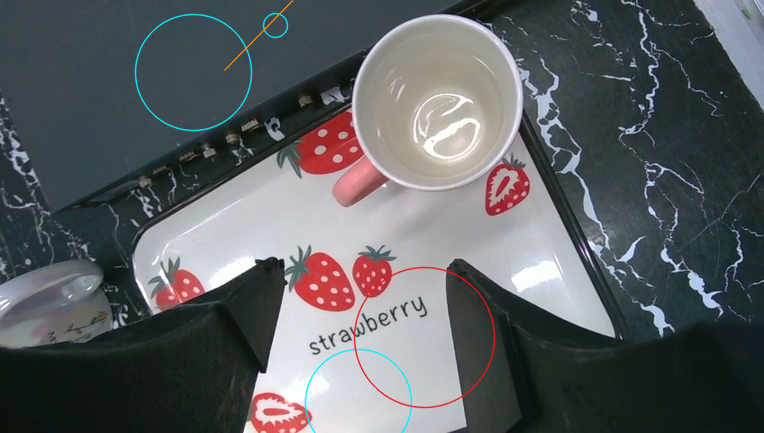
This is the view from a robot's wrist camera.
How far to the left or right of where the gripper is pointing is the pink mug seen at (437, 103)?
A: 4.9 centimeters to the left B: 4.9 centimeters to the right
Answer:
B
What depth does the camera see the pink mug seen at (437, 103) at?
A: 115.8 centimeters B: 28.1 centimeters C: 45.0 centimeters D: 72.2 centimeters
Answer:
B
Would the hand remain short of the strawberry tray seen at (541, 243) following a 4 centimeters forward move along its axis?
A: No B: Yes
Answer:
B
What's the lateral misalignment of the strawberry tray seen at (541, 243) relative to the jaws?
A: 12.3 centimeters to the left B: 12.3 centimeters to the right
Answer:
B
